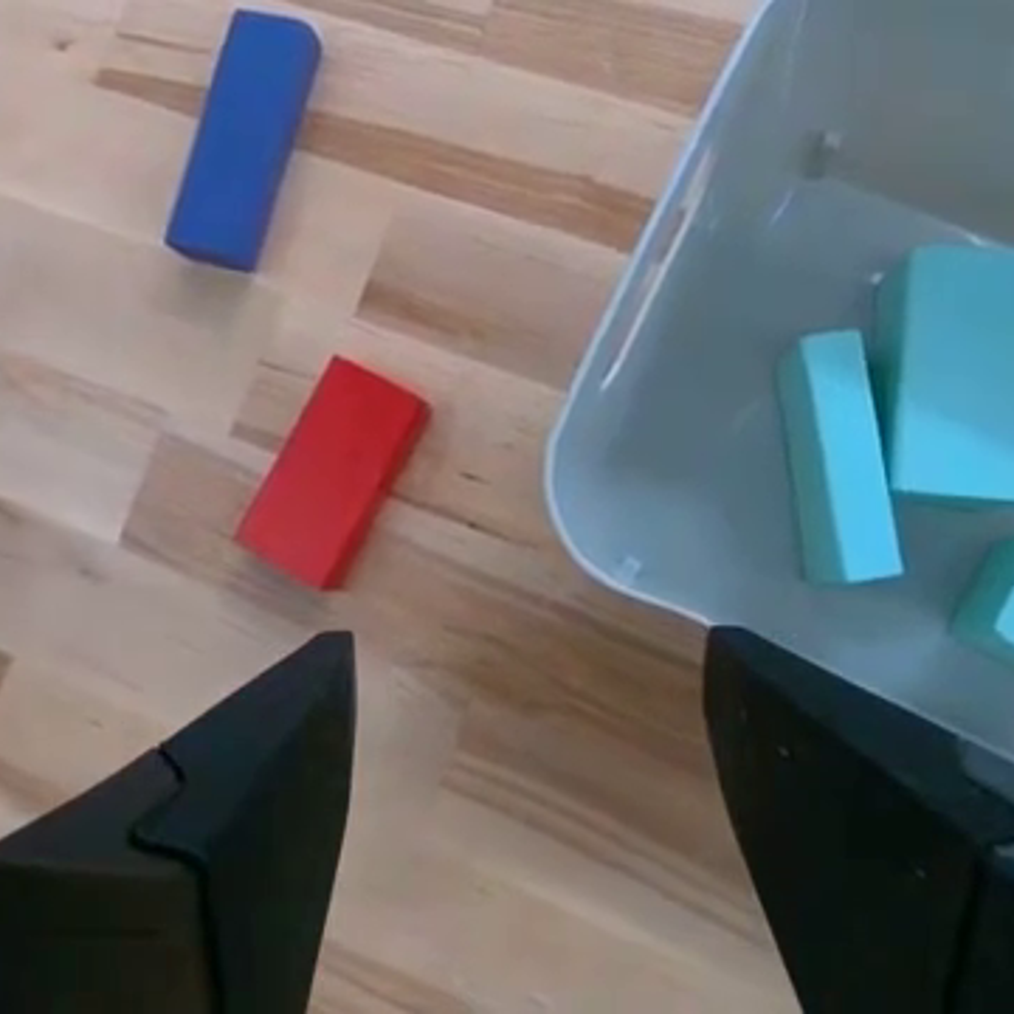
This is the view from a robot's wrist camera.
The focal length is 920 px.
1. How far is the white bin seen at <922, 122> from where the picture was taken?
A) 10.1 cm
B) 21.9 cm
B
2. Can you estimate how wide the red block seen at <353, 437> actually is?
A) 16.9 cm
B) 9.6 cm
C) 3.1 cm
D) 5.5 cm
C
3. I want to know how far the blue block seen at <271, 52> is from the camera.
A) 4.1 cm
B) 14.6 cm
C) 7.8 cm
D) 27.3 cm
D
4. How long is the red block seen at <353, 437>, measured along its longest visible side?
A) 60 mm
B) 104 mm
A
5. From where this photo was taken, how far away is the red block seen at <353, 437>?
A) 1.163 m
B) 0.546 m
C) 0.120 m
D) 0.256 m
D
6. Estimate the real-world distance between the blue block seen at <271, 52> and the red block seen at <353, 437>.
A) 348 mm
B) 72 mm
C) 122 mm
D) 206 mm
C
